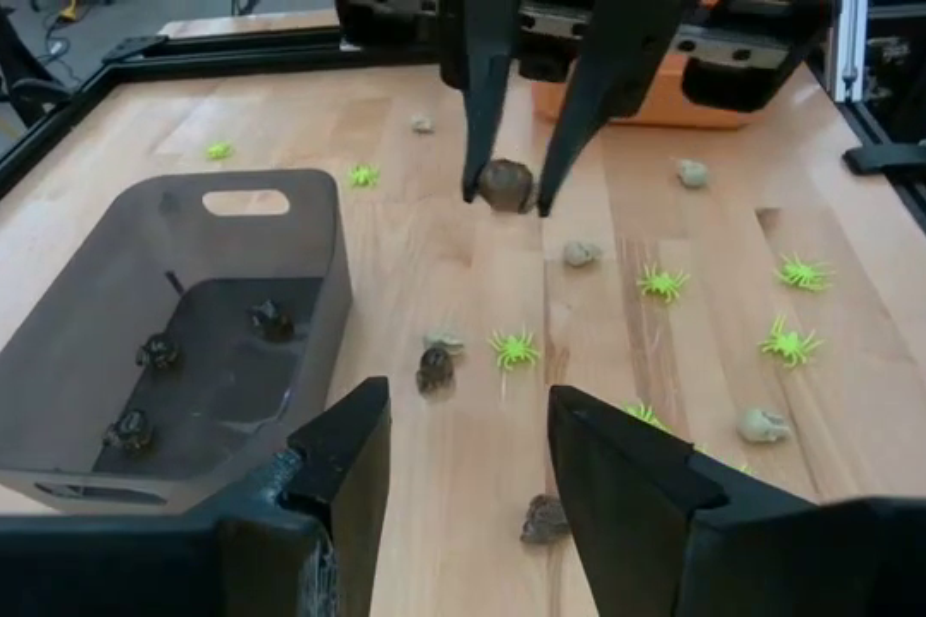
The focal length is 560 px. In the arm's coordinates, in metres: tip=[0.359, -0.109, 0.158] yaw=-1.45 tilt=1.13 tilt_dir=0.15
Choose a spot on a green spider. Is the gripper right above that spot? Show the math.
Green spider: at (787, 345)
Where the gripper would land: below the image
Gap right in the image ≈ 0.183 m
Gap up in the image ≈ 0.136 m
Image right, in the arm's axes = (cos(yaw), sin(yaw)) = (cos(-1.45), sin(-1.45)) = (0.121, -0.993)
Image up, in the arm's axes = (-sin(yaw), cos(yaw)) = (0.993, 0.121)
Move = gap right × image right + gap up × image up = 0.183 × (0.121, -0.993) + 0.136 × (0.993, 0.121) = (0.157, -0.165) m
New position = tip + move = (0.359, -0.109) + (0.157, -0.165) = (0.516, -0.274) m
Length of the move = √(0.157² + (-0.165)²) = 0.228 m
Lined up (within 0.02 m)? 0.228 ≥ 0.02, so no
